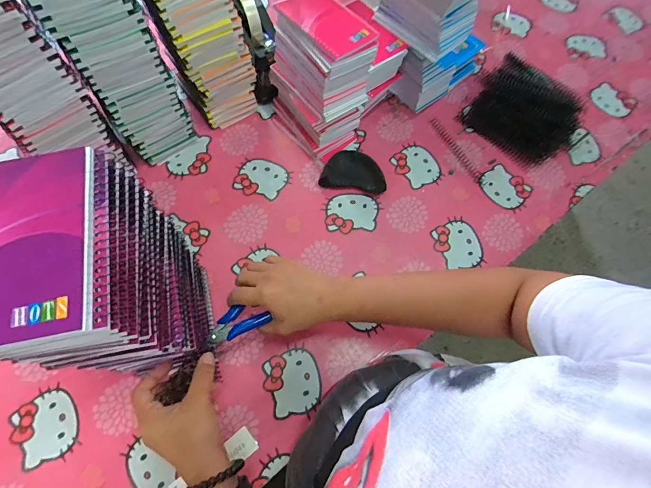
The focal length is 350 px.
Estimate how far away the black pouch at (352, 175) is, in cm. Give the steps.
Edge pixels: (319, 175), (386, 185)
Physical size: about 11.1 cm
Size in pixels = sqrt((386 - 319)^2 + (185 - 175)^2) = 68 px
Depth = focal length * physical size / size in pixels = 350 * 11.1 / 68 = 57.1 cm
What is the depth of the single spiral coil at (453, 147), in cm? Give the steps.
Edge pixels: (430, 120), (480, 180)
Physical size: about 13.6 cm
Size in pixels = sqrt((480 - 430)^2 + (180 - 120)^2) = 78 px
Depth = focal length * physical size / size in pixels = 350 * 13.6 / 78 = 61.0 cm
